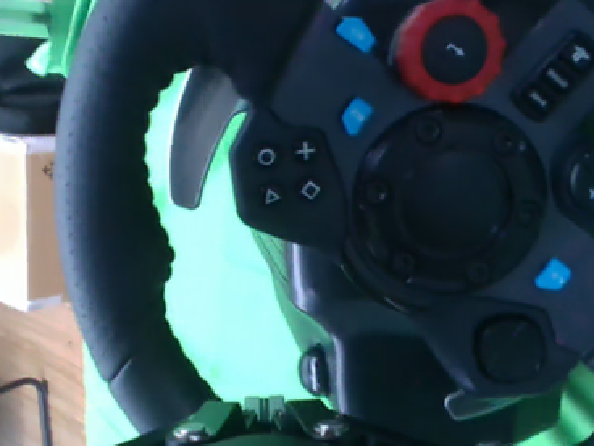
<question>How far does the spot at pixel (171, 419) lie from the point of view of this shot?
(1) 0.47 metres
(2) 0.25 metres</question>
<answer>2</answer>
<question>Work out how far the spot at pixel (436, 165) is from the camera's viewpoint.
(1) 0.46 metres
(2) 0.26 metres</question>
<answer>2</answer>
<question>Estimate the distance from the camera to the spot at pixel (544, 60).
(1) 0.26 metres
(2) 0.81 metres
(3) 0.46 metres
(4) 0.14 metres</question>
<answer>1</answer>
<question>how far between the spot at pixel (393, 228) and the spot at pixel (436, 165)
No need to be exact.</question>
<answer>0.03 metres</answer>
